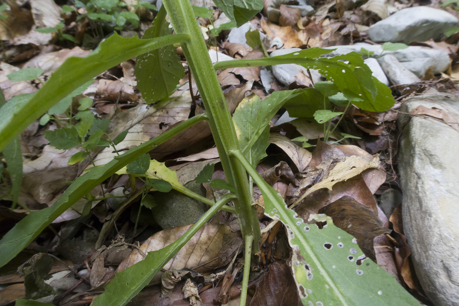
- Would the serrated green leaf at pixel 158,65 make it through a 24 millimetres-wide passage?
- no
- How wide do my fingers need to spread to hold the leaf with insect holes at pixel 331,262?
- 42 millimetres
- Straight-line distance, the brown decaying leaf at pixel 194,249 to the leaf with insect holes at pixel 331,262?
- 101 millimetres
